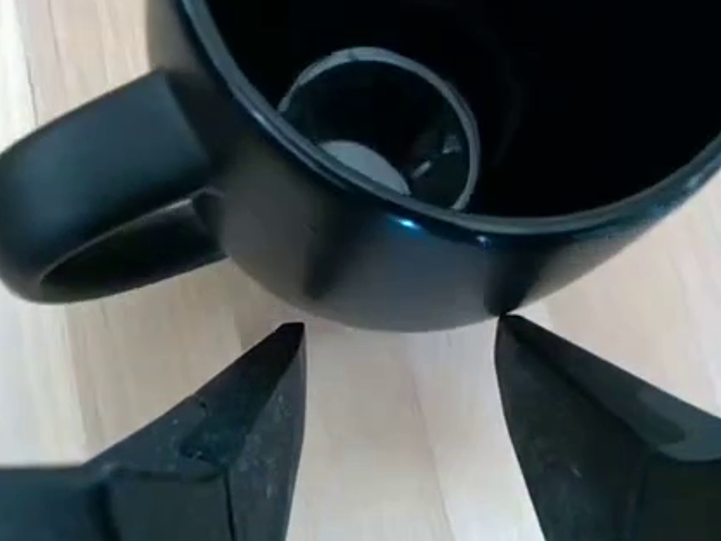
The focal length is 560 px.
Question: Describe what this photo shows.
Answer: A dark object with an open top and a handle on its left side stands on a pale wood-grain surface, with a smaller round item visible inside it. Two dark gripper fingers reach in from the bottom corners of the view.

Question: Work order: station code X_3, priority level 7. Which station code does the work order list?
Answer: The work order lists station code X_3.

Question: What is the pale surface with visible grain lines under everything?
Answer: A light wooden or wood-look surface

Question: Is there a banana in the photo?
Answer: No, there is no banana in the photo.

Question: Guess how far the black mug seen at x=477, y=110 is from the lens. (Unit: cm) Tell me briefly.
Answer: Its depth is about 14.9 centimetres.

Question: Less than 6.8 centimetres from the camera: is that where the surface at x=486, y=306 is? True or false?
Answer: false

